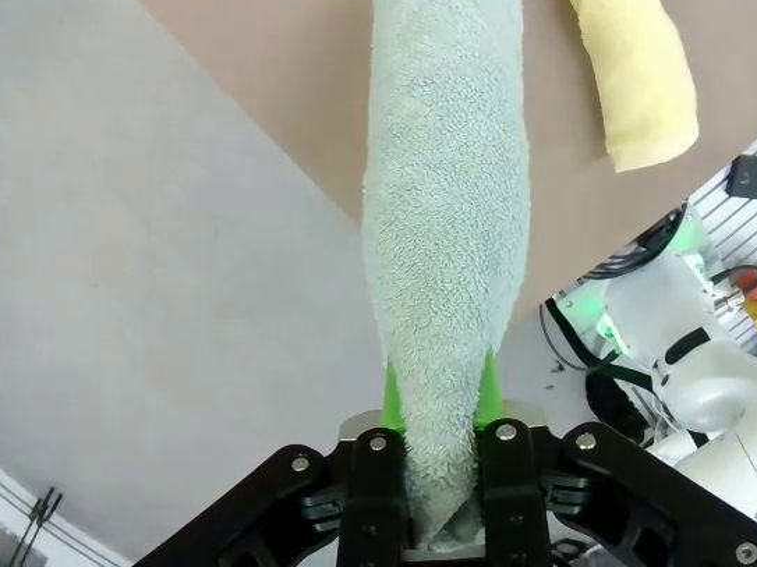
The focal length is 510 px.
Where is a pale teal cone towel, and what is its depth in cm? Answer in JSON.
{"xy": [448, 190], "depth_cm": 14.2}
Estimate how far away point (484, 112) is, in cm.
15.1
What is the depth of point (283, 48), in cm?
41.0
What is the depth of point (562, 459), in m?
0.100
